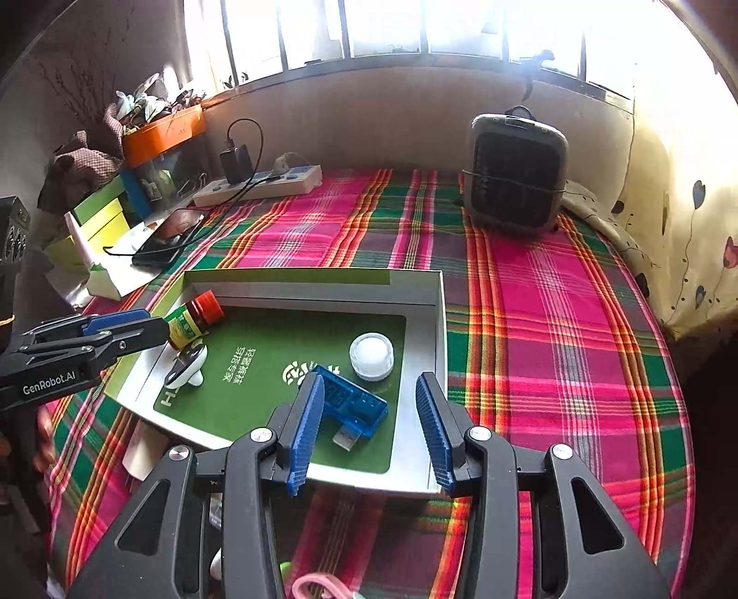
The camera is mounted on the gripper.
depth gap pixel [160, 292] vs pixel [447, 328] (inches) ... 2.8
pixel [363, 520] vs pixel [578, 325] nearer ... pixel [363, 520]
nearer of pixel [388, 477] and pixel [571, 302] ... pixel [388, 477]
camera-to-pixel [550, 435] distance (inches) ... 5.4
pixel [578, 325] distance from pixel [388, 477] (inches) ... 7.7
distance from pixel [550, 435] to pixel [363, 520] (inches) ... 4.8
